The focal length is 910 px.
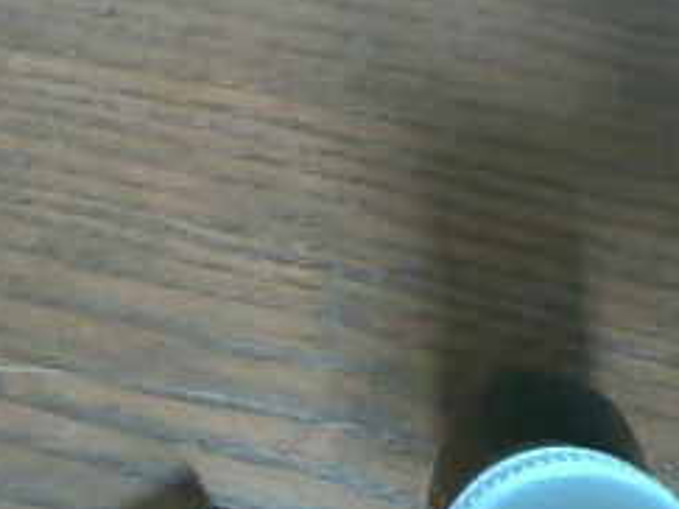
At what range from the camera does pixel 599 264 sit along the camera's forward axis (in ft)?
0.652

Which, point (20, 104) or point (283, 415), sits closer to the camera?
point (283, 415)

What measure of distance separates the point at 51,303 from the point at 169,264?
0.027 meters

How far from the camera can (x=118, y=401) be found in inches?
8.15

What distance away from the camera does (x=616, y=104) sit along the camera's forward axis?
0.673 ft

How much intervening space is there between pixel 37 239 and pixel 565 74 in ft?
0.414

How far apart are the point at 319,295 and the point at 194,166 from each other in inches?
1.65

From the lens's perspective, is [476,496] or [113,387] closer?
[476,496]

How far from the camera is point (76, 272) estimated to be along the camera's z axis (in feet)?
0.701

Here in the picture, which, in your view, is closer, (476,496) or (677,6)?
(476,496)

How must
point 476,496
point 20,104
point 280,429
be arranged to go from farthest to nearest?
point 20,104
point 280,429
point 476,496

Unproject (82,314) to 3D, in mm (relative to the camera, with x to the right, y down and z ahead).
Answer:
(-55, 13, 212)

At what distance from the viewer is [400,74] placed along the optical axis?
0.213 m

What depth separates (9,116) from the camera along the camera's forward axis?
223 mm

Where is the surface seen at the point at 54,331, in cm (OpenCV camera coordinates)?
(-6.1, 1.7, 21.2)

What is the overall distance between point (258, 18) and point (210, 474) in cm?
10.5

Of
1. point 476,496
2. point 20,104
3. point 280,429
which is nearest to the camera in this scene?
point 476,496

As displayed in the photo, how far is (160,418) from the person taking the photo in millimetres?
205

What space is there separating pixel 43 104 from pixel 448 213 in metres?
0.098

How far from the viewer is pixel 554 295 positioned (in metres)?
0.199

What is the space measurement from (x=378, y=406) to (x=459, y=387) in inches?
0.71

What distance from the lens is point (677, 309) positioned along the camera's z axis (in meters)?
0.194

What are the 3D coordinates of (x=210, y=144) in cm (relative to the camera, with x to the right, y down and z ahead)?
(-2.9, -2.6, 21.6)
